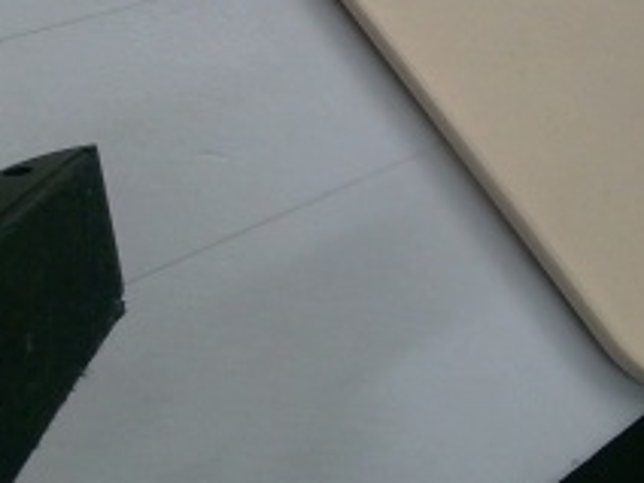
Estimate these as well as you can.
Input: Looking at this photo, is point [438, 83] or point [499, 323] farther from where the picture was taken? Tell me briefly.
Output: Point [438, 83], by depth.
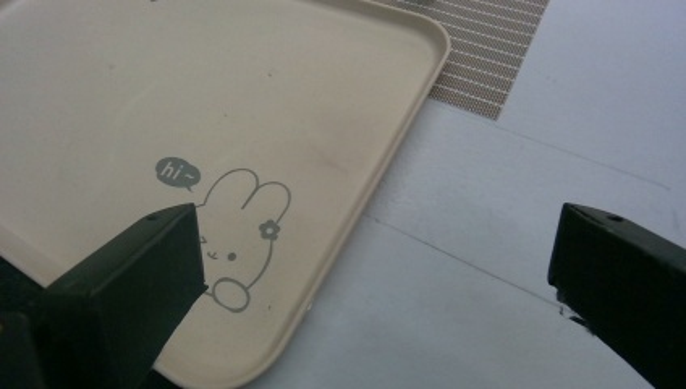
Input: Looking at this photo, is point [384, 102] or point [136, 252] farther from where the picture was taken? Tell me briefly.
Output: Point [384, 102], by depth.
